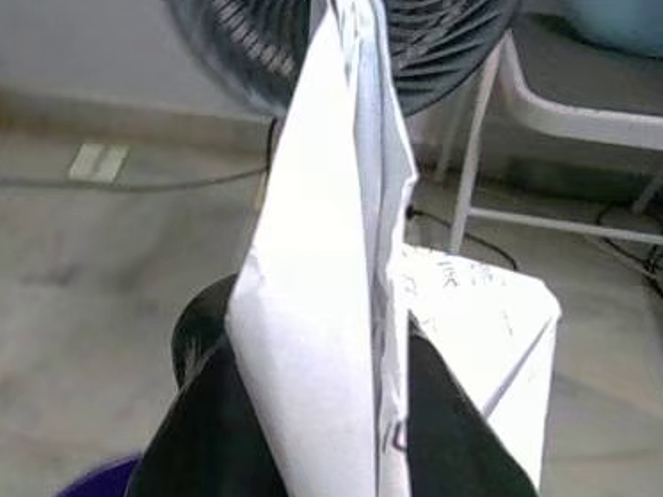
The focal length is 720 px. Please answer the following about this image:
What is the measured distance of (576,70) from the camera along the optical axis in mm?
1030

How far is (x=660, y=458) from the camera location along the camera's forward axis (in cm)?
100.9

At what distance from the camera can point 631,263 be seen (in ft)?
4.24

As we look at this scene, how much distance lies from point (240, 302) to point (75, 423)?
3.160 ft

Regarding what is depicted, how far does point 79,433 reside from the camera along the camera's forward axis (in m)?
0.92

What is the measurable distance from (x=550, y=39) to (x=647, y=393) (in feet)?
1.73

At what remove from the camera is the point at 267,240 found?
6.0cm

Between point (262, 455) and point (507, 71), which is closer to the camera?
point (262, 455)

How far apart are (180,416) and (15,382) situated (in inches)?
39.97

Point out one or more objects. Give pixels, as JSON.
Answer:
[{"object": "folded white paper", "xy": [342, 306]}]

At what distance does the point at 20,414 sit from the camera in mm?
929

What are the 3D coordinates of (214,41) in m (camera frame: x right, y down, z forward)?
(-0.089, -0.155, 0.542)

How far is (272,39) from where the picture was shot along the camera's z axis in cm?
54.5

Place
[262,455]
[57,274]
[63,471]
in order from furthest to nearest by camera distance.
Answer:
1. [57,274]
2. [63,471]
3. [262,455]

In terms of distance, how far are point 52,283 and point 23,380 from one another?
19.7 centimetres

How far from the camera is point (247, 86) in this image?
0.56m

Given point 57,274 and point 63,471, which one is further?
point 57,274

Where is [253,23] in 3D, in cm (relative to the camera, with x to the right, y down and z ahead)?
(-5.9, -16.6, 54.1)
